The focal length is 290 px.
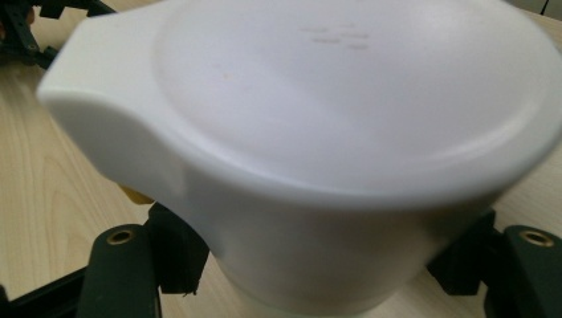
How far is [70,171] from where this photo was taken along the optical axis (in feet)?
0.705

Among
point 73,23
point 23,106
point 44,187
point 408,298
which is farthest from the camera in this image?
point 73,23

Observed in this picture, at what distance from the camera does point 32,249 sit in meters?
0.177

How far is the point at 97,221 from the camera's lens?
187mm

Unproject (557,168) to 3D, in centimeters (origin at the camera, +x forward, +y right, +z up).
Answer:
(20.7, 20.0, -0.7)

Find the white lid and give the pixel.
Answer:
(345, 111)

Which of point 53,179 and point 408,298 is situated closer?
point 408,298

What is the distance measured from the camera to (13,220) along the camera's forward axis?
19.0 cm

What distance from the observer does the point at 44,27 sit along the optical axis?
36.1 centimetres

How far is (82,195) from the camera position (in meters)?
0.201

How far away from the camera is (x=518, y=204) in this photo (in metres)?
0.190

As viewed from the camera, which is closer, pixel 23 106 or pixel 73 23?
pixel 23 106

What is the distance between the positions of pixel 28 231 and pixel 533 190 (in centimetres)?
33.8

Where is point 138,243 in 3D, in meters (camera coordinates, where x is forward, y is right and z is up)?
(0.066, -0.033, -0.019)

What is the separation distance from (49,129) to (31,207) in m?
0.080

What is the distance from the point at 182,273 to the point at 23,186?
0.688 feet

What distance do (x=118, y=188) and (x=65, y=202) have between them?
0.116 ft

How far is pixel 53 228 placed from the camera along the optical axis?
18.6 centimetres
